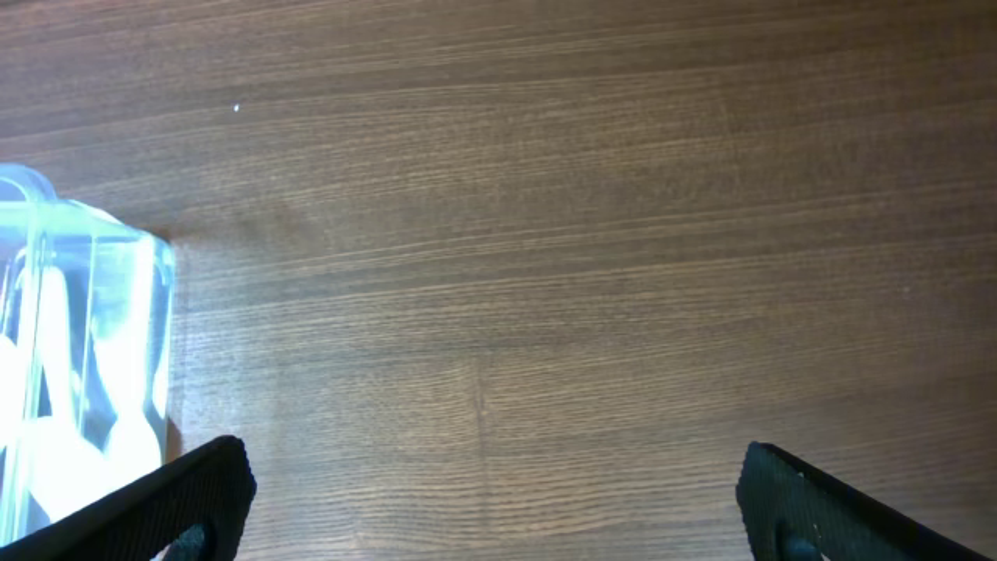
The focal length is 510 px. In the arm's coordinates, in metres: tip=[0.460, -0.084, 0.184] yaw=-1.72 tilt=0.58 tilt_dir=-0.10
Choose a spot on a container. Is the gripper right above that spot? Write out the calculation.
Container: pixel (84, 265)
Spot straight below the gripper: (505, 391)
Offset right in the picture ≈ -0.260 m
Offset up in the picture ≈ 0.073 m
Picture right, in the arm's axes = (cos(yaw), sin(yaw)) = (cos(-1.72), sin(-1.72)) = (-0.149, -0.989)
Picture up, in the arm's axes = (-sin(yaw), cos(yaw)) = (0.989, -0.149)
Move = offset right × picture right + offset up × picture up = -0.260 × (-0.149, -0.989) + 0.073 × (0.989, -0.149) = (0.111, 0.246) m
New position = tip + move = (0.460, -0.084) + (0.111, 0.246) = (0.571, 0.162) m
Distance to move = √(0.111² + 0.246²) = 0.270 m
Lined up (within 0.02 m)? 0.270 ≥ 0.02, so no
